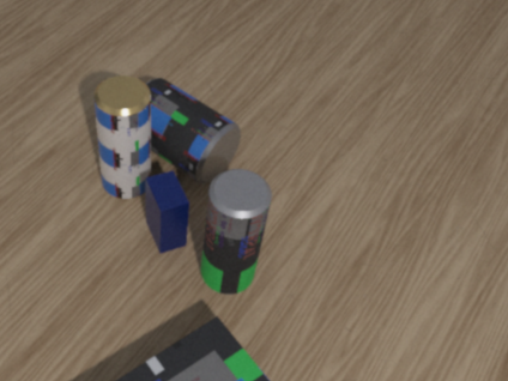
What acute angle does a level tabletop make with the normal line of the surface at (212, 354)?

90 degrees

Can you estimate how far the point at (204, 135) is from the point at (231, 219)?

15.5 centimeters

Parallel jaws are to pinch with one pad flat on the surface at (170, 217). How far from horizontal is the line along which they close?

0 degrees

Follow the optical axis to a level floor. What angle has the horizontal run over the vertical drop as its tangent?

39 degrees

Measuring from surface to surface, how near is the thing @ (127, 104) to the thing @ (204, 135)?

0.8 centimeters

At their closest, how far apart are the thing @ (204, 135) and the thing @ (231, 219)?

7.3 centimeters

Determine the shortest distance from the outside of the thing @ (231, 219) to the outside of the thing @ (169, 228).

2.5 centimeters

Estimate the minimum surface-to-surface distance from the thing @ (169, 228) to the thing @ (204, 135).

3.5 centimeters

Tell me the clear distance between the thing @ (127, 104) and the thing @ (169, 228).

3.1 centimeters

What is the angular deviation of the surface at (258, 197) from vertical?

89 degrees

